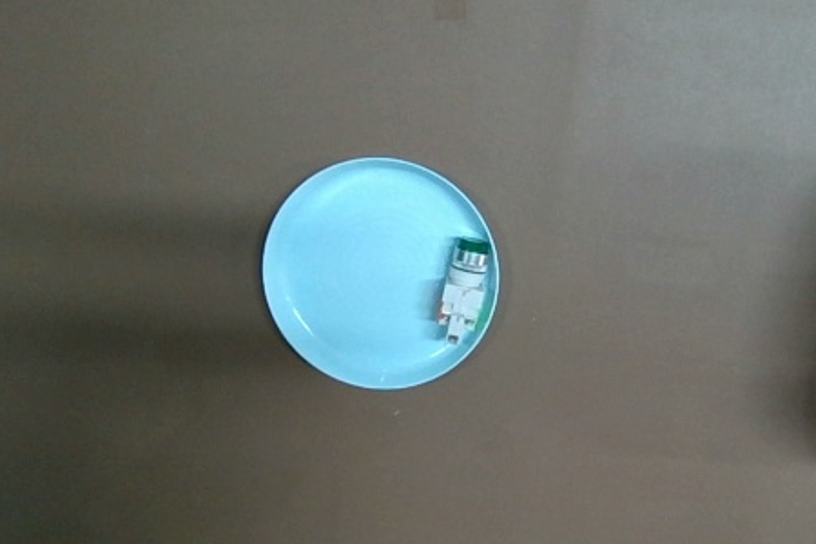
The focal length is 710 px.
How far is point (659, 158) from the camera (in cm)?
54.1
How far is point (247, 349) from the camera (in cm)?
58.3
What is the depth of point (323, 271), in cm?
56.2
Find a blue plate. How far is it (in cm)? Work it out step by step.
Pixel: (365, 269)
Edges: (262, 274), (501, 274)
Size in the image = 501 - 262 = 239 px
Physical size ~ 18.9 cm
Distance from the camera = focal length * physical size / size in the image = 710 * 18.9 / 239 = 56.1 cm
